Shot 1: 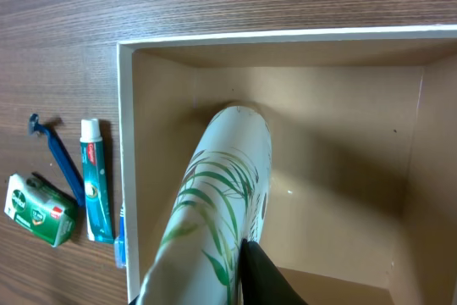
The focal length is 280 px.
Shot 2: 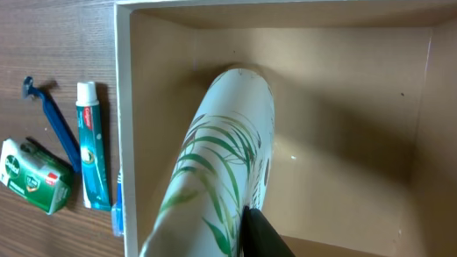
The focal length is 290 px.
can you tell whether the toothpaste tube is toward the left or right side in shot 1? left
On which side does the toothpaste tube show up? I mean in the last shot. left
